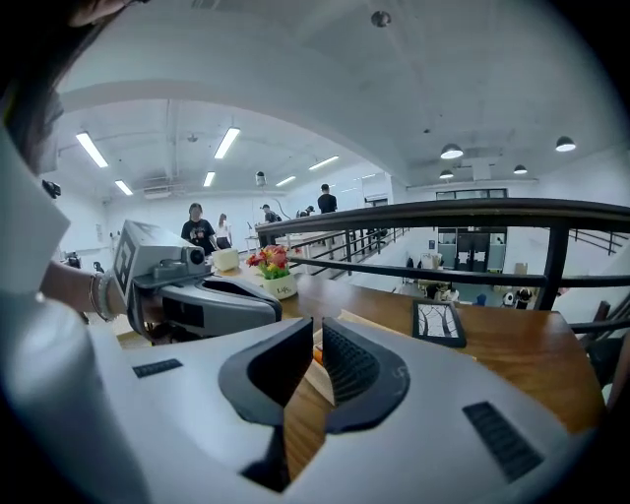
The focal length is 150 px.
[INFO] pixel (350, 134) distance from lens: 1.82 meters
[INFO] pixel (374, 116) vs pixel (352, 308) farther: Pixel (374, 116)
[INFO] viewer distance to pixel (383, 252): 2.83 meters
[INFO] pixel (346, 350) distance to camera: 0.07 meters
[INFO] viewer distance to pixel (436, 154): 3.08 meters
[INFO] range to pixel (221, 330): 0.09 meters
